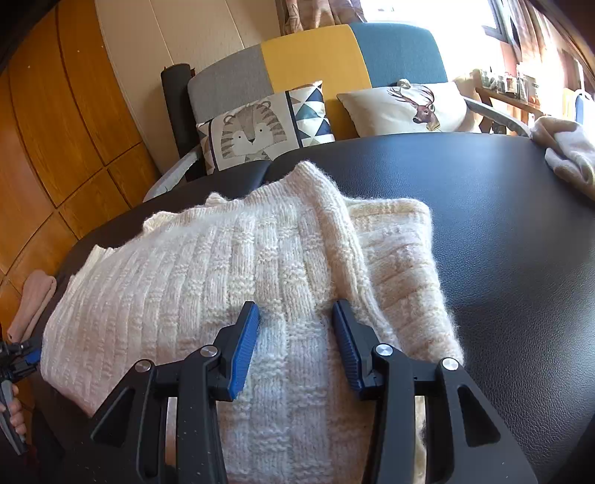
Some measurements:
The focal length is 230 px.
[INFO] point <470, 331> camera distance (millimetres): 102
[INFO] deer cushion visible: yes
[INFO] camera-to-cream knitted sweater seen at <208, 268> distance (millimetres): 147
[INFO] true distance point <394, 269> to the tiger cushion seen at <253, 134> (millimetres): 745
